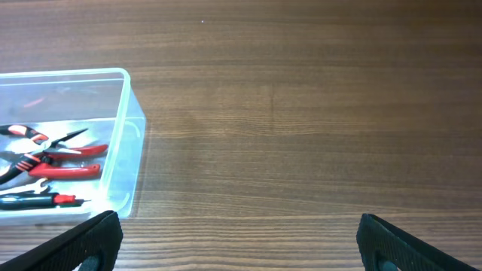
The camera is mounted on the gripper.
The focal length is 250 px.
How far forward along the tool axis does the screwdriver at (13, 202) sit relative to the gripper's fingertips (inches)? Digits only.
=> 6.5
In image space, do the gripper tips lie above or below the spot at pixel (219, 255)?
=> above
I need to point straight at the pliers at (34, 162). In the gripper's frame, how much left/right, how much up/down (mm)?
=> left: 283 and down: 102
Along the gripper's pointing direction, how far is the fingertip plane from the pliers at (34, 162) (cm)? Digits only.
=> 21.3
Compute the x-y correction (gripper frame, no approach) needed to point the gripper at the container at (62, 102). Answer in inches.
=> left: 10.4 and down: 1.4
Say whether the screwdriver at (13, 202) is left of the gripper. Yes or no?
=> yes
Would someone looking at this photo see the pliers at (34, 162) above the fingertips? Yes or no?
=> yes
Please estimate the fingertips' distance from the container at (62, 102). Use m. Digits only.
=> 0.383
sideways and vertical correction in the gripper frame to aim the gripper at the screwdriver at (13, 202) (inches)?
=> left: 11.1 and down: 5.1
